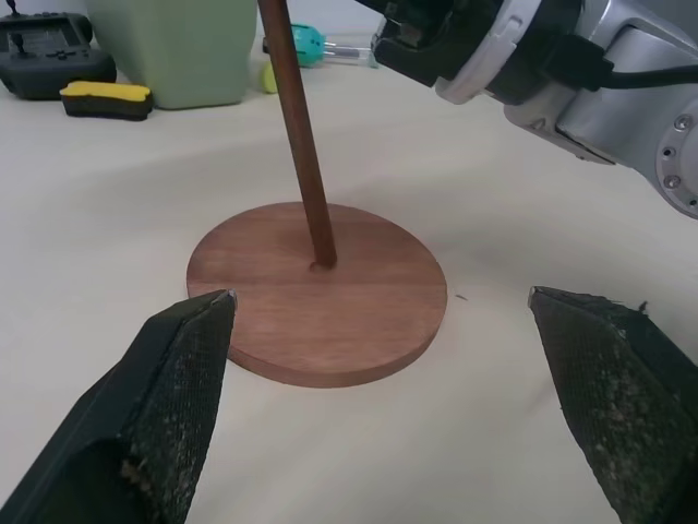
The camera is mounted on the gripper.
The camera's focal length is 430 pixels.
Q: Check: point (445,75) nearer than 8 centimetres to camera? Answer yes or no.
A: no
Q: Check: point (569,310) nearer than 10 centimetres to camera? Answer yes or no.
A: yes
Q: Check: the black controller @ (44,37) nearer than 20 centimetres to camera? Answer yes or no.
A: no
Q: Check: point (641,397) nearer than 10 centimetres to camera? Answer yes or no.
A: yes
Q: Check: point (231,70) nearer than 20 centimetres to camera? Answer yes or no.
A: no
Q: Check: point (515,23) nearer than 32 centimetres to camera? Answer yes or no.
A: yes
